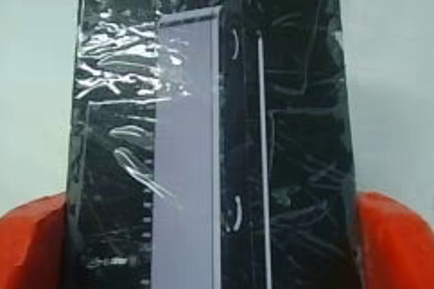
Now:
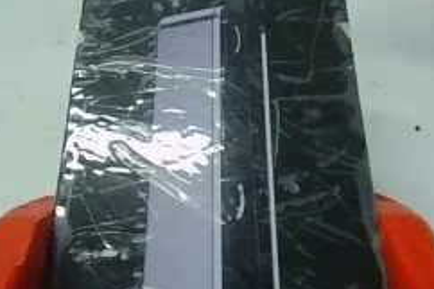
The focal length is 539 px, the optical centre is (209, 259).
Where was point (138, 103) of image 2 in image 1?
moved
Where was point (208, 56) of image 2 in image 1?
moved
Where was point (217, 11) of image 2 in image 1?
moved
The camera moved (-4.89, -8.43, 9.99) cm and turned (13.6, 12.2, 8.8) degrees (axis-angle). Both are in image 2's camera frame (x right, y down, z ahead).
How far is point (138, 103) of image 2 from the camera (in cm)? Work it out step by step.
Same point in image 1: it moved, so can't triangulate
Depth ≈ 12.1 cm
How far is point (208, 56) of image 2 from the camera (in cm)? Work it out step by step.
Same point in image 1: it moved, so can't triangulate
Depth ≈ 12.5 cm
